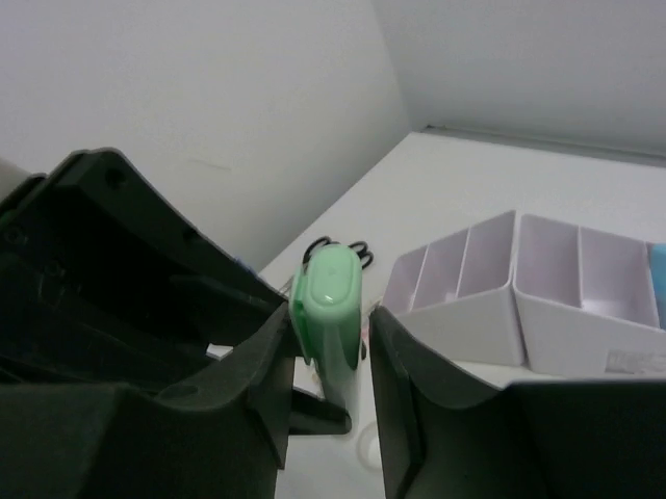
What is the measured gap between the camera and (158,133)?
2.023 feet

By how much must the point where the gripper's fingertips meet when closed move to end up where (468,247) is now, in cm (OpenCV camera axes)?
(12.9, -2.8, 25.1)

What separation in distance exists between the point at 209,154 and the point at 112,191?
578 mm

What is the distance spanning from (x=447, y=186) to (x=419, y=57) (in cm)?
29.6

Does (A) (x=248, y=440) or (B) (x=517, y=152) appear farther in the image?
(B) (x=517, y=152)

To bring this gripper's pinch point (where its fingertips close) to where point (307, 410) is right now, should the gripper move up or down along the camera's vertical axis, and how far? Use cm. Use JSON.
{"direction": "down", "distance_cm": 3.2}

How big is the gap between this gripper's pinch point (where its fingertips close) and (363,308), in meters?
0.407

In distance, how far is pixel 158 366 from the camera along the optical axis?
12.9 cm

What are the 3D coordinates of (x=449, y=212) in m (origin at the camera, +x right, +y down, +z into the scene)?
(0.166, -0.060, 0.614)

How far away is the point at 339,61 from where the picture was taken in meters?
0.770

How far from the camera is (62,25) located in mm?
509

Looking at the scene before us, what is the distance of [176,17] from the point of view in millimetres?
581

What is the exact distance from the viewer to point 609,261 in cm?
38.0

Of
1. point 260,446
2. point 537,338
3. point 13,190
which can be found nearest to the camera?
point 260,446

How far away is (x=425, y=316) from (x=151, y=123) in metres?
0.491

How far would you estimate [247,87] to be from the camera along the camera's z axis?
2.222 feet

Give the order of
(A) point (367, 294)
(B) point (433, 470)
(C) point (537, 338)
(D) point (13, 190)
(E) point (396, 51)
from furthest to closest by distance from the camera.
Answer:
(E) point (396, 51) → (A) point (367, 294) → (C) point (537, 338) → (D) point (13, 190) → (B) point (433, 470)

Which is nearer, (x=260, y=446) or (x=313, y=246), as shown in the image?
(x=260, y=446)

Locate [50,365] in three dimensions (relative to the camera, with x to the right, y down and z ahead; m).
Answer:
(-0.078, 0.030, 0.109)

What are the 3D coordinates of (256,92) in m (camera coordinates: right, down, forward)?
(-0.138, -0.272, 0.689)

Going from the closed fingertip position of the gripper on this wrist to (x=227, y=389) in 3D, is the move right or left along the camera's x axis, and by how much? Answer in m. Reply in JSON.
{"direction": "left", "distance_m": 0.019}

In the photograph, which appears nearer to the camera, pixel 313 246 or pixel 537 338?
pixel 537 338

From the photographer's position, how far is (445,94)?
79.5cm

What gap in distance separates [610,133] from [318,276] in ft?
2.215

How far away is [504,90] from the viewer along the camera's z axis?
2.283 ft

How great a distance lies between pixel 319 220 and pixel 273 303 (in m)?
0.578

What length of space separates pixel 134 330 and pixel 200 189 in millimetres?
594
